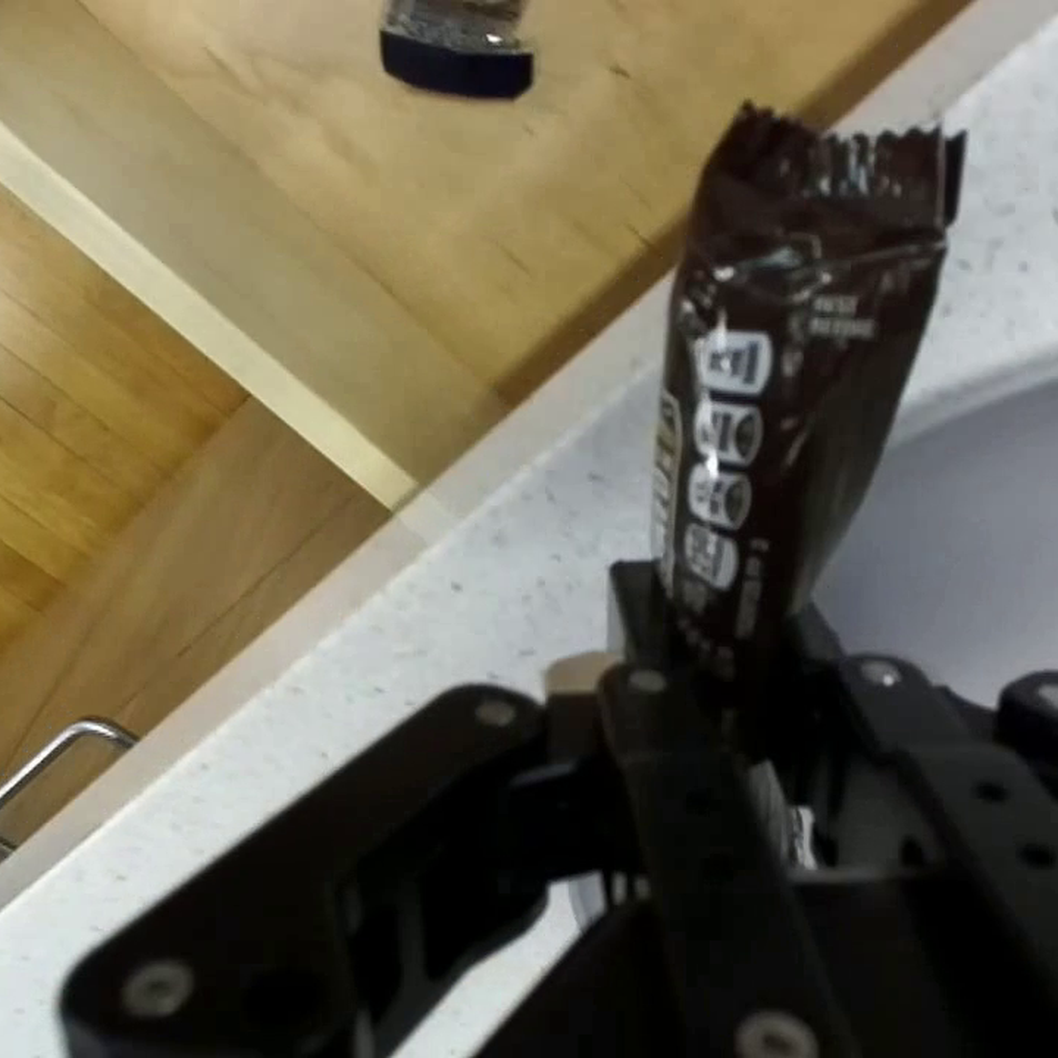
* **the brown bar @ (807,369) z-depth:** 115 millimeters
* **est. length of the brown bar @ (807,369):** 66 millimeters
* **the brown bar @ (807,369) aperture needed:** 26 millimeters
